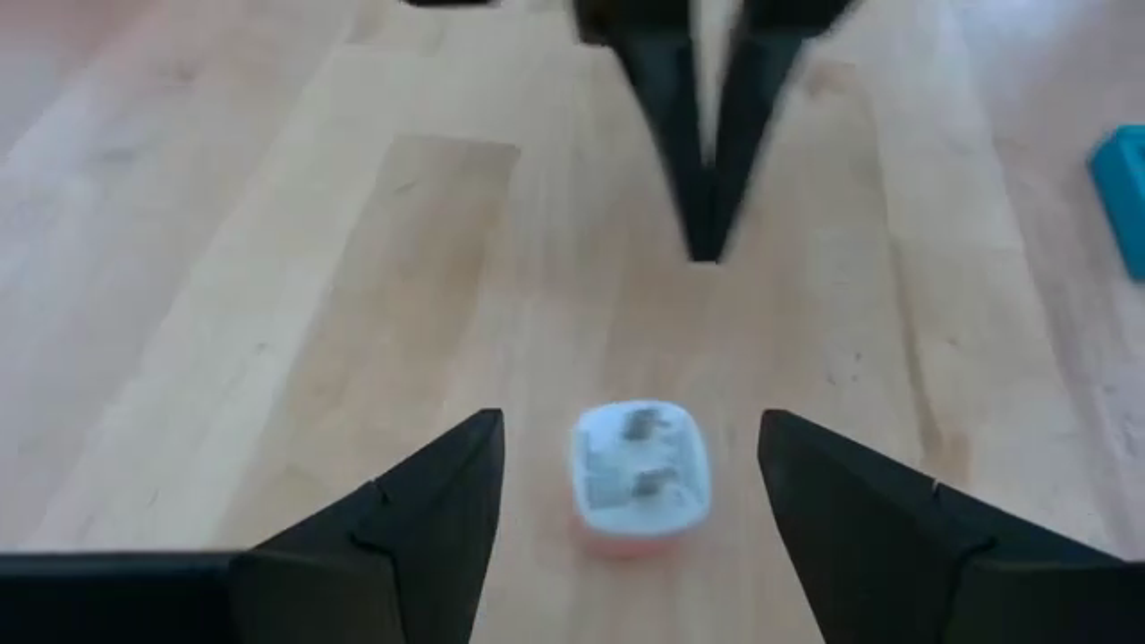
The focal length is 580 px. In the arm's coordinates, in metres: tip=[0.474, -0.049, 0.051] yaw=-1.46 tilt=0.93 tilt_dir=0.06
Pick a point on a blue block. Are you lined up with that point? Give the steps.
Blue block: at (1119, 158)
Where the gripper would land if lowered vertically: (604, 508)
Gap right in the picture: about 0.189 m
Gap up in the picture: about 0.121 m
Picture right, in the arm's axes = (cos(yaw), sin(yaw)) = (cos(-1.46), sin(-1.46)) = (0.111, -0.994)
Picture up, in the arm's axes = (-sin(yaw), cos(yaw)) = (0.994, 0.111)
Move = gap right * picture right + gap up * picture up = 0.189 * (0.111, -0.994) + 0.121 * (0.994, 0.111) = (0.141, -0.174) m
Goal = tip + move = (0.474, -0.049) + (0.141, -0.174) = (0.615, -0.223) m
Length of the move = sqrt(0.141^2 + (-0.174)^2) = 0.224 m
Lined up (within 0.02 m)? 0.224 >= 0.02, so no
